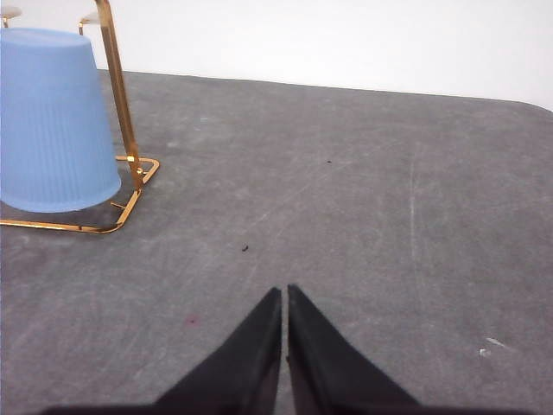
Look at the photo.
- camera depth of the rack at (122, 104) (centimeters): 30
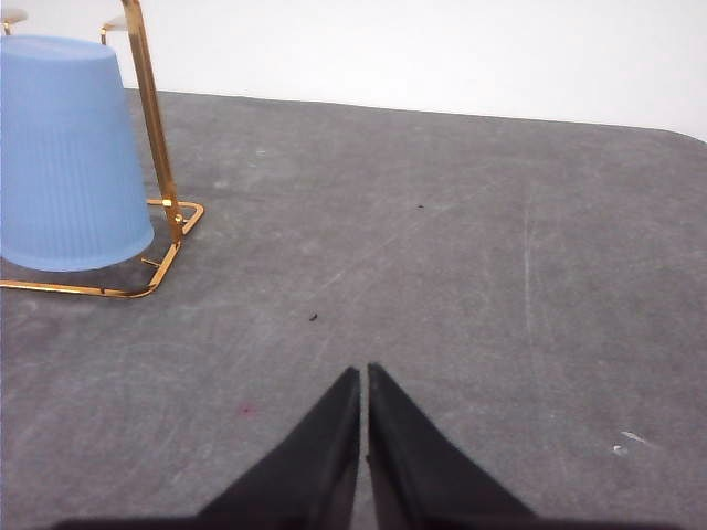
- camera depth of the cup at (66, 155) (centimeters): 25
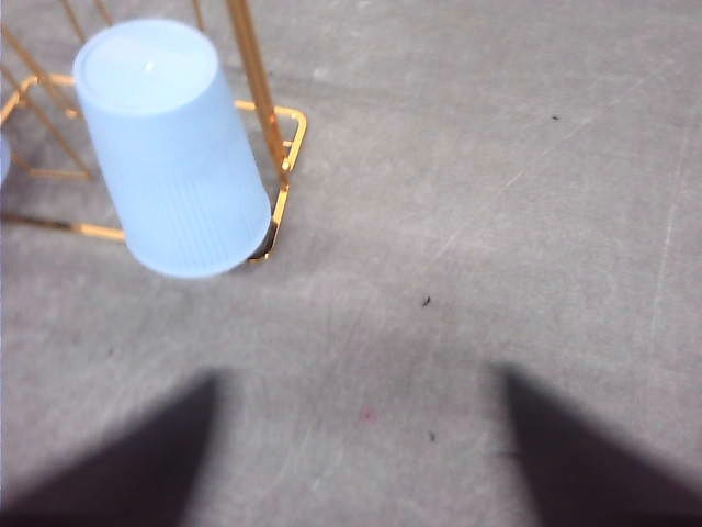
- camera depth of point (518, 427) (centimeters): 11
